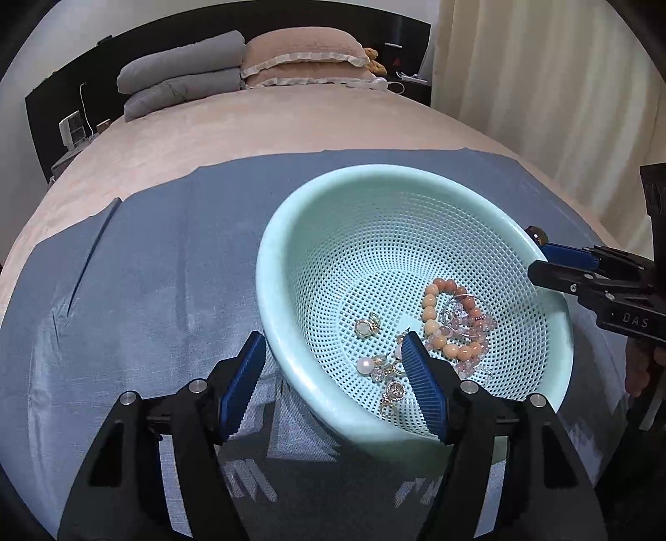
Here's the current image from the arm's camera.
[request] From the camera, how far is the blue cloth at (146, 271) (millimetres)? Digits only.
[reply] 207
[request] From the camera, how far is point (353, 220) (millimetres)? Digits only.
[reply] 197
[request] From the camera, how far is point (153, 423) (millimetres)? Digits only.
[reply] 57
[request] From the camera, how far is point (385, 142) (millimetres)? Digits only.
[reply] 452
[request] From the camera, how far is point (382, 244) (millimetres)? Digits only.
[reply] 224
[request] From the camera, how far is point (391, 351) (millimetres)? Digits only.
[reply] 178
